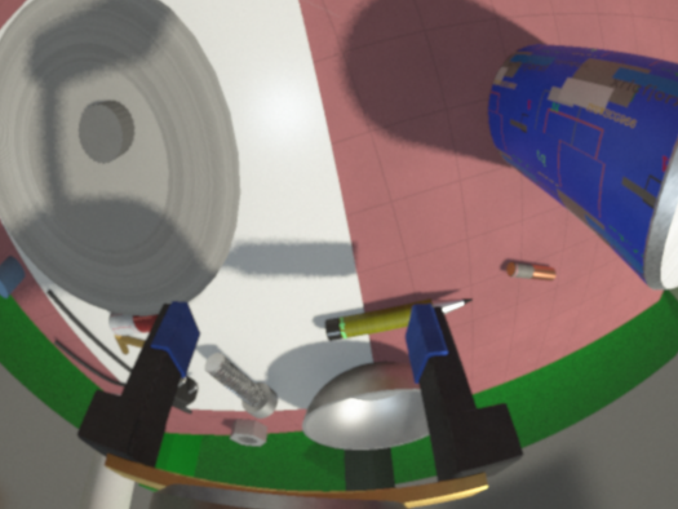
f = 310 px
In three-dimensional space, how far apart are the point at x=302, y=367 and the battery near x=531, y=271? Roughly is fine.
19 centimetres
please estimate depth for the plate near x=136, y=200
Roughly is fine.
14 centimetres
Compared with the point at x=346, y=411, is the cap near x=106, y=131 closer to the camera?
yes
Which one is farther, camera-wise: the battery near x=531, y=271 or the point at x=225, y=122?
the battery near x=531, y=271
